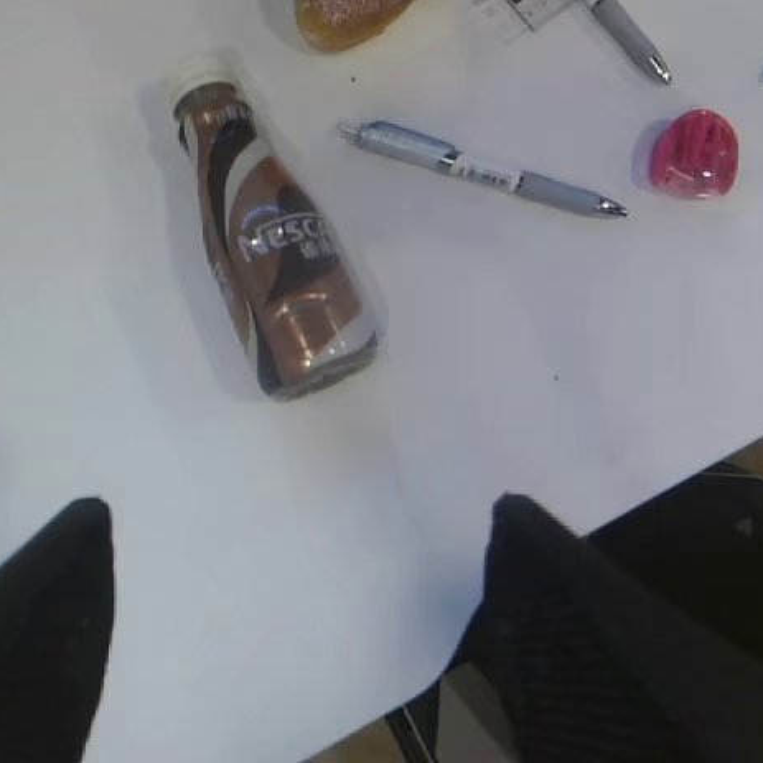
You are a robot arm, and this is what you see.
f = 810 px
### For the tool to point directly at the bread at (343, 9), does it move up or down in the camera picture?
Up

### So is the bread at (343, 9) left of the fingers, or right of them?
Right

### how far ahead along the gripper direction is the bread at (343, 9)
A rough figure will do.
About 0.32m

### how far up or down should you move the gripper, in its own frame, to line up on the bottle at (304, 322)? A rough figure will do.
0.04m down

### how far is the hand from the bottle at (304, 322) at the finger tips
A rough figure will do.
About 0.23m

